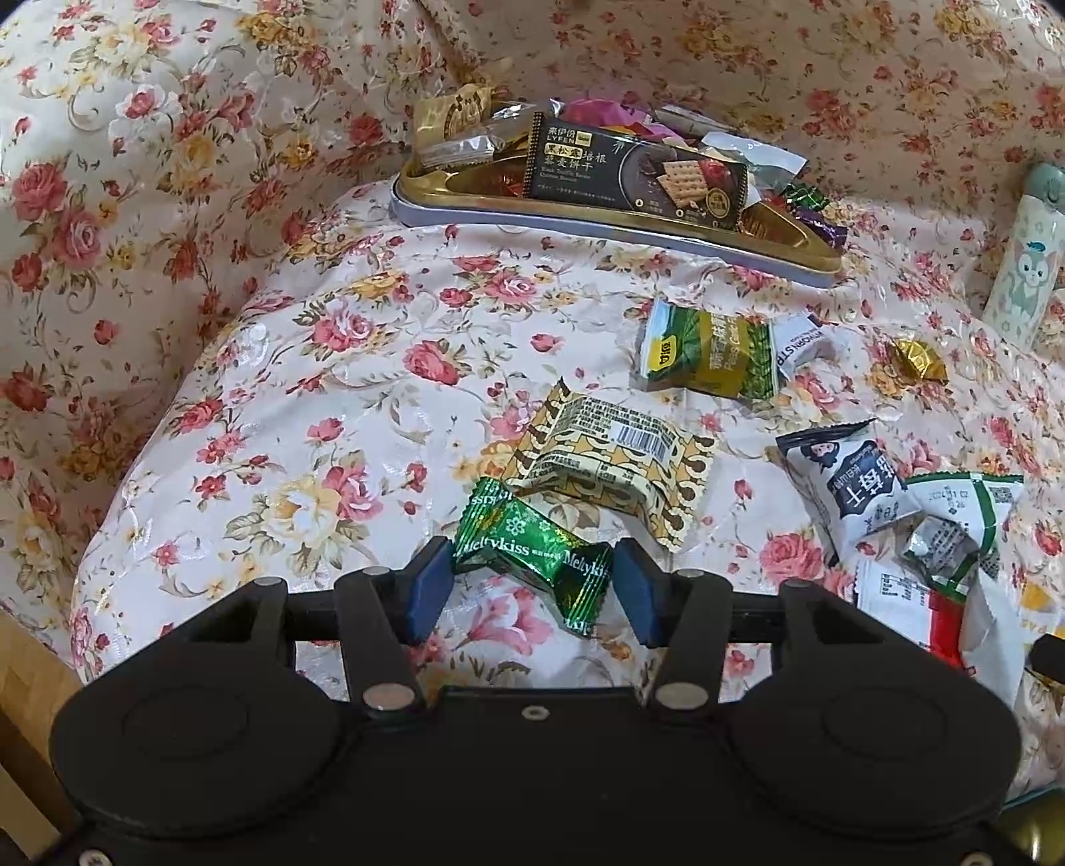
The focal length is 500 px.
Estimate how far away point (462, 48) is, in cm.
33.2
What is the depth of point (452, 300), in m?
0.251
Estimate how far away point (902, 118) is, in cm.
28.6
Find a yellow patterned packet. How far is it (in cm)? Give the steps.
Pixel: (590, 449)
Edge pixels: (527, 431), (700, 499)
Apparent size = √((700 - 527)² + (499 - 431)²) = 186 px
Real size ≈ 7.0 cm
Distance from the camera = focal length · real size / apparent size = 500 · 7.0 / 186 = 18.8 cm
